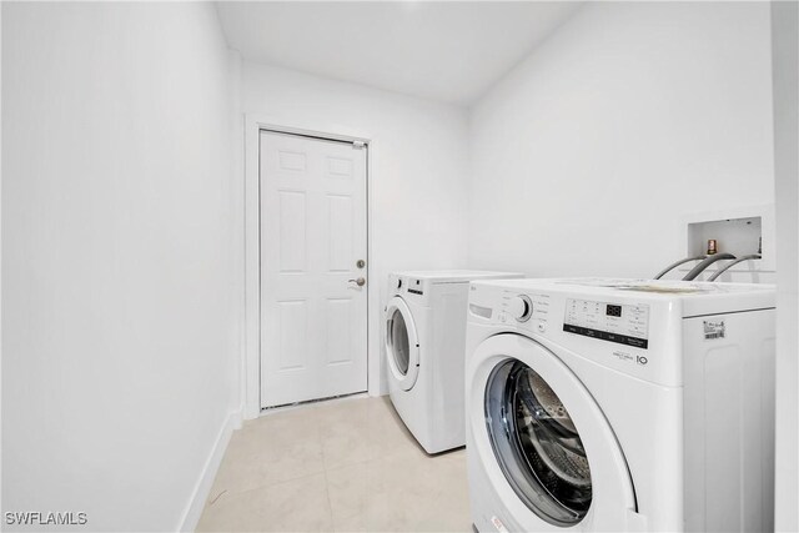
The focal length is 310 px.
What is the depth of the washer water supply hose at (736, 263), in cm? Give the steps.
Edge pixels: (707, 279), (760, 253)
True span ~ 20.4 cm
Span in pixels = sqrt((760 - 707)**2 + (279 - 253)**2) = 59 px
Distance = focal length * true span / span in pixels = 310 * 20.4 / 59 = 107.2 cm
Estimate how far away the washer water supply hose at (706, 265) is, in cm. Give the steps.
Edge pixels: (682, 280), (732, 254)
True span ~ 20.7 cm
Span in pixels = sqrt((732 - 682)**2 + (280 - 254)**2) = 56 px
Distance = focal length * true span / span in pixels = 310 * 20.7 / 56 = 114.6 cm
